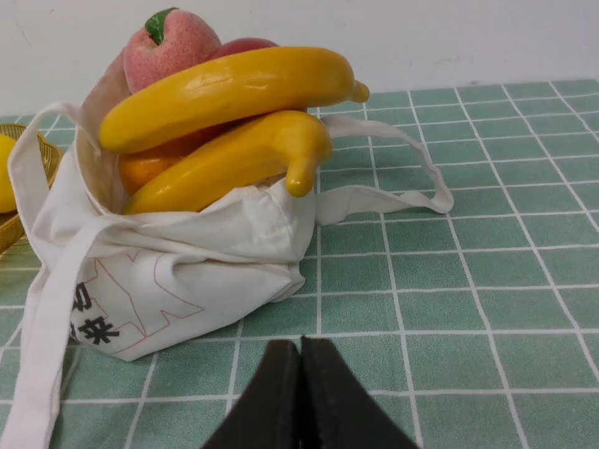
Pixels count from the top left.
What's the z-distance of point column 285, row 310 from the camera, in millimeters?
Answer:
Approx. 339 millimeters.
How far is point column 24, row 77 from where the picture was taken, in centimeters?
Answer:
Approx. 57.8 centimeters.
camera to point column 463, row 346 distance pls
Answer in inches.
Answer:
Approx. 12.2 inches.
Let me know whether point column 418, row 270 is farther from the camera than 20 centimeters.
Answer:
Yes.
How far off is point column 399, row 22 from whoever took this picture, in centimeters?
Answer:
Approx. 55.9 centimeters.
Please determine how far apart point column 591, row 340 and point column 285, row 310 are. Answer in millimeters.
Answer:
Approx. 168 millimeters.
